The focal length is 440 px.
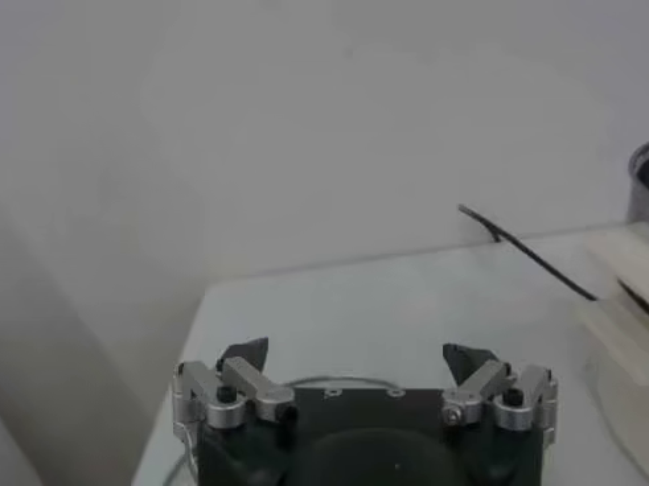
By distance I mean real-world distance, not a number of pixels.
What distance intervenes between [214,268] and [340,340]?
247mm

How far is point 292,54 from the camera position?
0.528 metres

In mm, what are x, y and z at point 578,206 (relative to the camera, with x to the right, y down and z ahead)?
(386, -55, 648)

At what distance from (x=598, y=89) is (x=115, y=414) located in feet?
3.027

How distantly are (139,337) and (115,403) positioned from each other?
0.160 metres

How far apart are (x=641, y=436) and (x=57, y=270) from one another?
28.37 inches

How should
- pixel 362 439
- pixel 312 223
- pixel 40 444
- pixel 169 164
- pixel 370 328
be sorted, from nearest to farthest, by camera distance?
pixel 362 439, pixel 370 328, pixel 169 164, pixel 312 223, pixel 40 444

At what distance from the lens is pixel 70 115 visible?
549 mm

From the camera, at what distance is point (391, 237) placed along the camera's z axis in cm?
65.2

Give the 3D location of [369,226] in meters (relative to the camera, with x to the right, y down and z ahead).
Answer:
(0.067, -0.024, 0.643)

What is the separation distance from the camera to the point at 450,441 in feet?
0.452

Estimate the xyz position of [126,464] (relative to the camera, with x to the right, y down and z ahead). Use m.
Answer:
(-0.385, 0.429, 0.844)

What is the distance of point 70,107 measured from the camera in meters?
0.544

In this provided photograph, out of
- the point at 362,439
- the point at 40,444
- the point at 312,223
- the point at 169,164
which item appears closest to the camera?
the point at 362,439

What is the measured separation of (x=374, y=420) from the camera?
0.146 m

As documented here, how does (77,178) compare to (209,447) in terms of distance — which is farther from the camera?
(77,178)

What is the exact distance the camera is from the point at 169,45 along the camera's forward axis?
0.517 meters

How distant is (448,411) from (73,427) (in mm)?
860

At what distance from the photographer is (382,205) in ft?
2.063

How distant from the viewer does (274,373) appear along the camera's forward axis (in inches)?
18.98

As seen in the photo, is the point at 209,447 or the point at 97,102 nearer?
the point at 209,447

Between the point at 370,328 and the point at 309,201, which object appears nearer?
the point at 370,328

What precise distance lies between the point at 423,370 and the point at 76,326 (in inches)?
21.64
